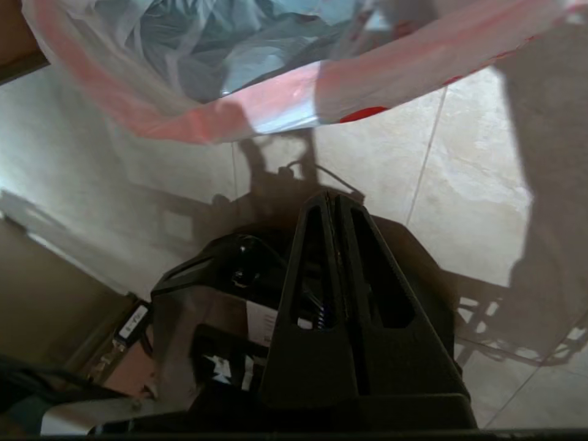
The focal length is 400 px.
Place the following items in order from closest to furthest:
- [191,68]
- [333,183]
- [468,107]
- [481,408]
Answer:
[191,68], [468,107], [333,183], [481,408]

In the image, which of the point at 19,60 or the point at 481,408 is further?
the point at 481,408

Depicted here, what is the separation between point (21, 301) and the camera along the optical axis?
1.02m

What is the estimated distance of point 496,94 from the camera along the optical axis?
463 millimetres

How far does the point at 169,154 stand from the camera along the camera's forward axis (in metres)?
0.70

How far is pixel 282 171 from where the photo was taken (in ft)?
2.16

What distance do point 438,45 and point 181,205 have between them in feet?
2.16

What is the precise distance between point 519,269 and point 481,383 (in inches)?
12.69

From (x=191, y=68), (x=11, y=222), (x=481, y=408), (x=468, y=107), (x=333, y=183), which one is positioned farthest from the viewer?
(x=11, y=222)

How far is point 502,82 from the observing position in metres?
0.45

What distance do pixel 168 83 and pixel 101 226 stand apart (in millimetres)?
737

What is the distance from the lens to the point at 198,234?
821mm

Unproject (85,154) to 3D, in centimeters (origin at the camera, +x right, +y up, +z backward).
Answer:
(-41.0, 12.9, -78.4)

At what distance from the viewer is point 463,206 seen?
0.57 meters

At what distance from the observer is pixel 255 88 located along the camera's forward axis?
0.26 meters

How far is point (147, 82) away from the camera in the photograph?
0.29 meters

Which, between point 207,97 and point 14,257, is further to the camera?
point 14,257

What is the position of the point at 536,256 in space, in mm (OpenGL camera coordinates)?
(363, -54, -579)

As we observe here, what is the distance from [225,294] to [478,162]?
0.37 m

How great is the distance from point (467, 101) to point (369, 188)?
0.19m

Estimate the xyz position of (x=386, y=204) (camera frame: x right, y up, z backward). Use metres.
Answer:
(0.146, 0.024, -0.623)

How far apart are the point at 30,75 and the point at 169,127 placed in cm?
60.2

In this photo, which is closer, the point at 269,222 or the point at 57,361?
the point at 269,222
